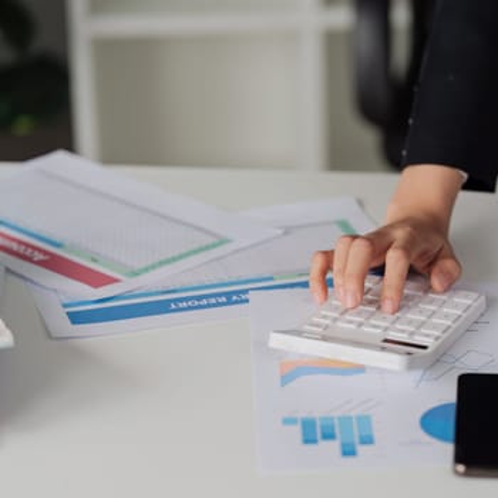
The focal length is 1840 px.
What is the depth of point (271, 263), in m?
1.580
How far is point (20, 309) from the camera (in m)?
1.490
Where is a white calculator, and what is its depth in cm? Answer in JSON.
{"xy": [383, 329], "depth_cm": 140.7}
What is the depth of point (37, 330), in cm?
145.2
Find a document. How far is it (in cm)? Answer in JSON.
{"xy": [214, 275], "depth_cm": 155.2}
